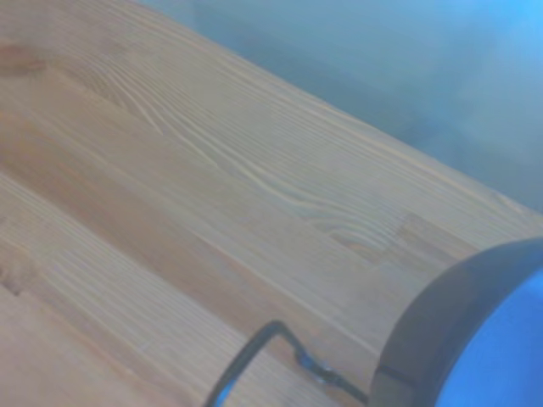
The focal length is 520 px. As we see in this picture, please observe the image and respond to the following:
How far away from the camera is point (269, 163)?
1.146ft

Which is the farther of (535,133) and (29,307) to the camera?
(535,133)

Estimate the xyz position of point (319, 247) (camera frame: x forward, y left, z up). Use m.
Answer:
(0.321, -0.031, -0.025)

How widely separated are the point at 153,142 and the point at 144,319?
0.124 m

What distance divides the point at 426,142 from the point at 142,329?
300mm

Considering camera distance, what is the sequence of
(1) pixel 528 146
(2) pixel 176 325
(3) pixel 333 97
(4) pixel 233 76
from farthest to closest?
(3) pixel 333 97
(1) pixel 528 146
(4) pixel 233 76
(2) pixel 176 325

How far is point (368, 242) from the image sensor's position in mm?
321

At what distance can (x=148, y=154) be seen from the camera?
14.04 inches

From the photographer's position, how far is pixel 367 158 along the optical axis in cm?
34.8

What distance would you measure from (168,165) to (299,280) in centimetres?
11.9

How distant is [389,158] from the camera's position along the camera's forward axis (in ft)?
1.139

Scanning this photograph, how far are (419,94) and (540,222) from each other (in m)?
0.162

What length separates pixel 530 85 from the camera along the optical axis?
393 millimetres

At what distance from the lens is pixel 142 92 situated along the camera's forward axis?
38.1 cm

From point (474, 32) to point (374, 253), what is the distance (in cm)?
18.9

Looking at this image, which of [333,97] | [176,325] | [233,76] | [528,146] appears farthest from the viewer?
[333,97]

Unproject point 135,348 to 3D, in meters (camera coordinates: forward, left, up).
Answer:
(0.299, 0.077, -0.081)

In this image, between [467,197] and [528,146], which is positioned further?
[528,146]

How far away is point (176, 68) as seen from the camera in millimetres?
391

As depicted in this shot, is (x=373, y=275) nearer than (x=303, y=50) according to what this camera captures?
Yes

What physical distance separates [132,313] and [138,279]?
0.021 metres

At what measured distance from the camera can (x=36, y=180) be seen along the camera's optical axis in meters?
0.351

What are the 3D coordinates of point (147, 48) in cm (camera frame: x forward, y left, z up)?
(40.1, 9.3, 12.0)
